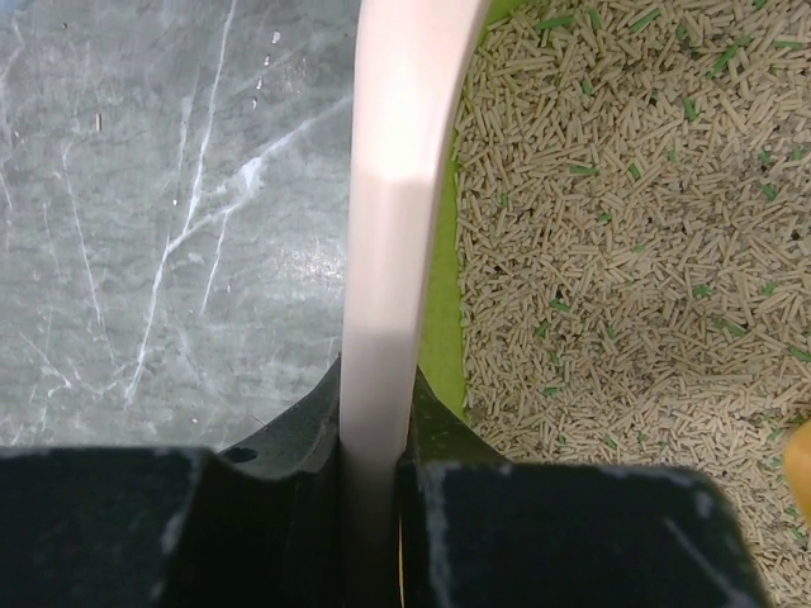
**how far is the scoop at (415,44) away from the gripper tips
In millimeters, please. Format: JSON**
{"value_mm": 104}

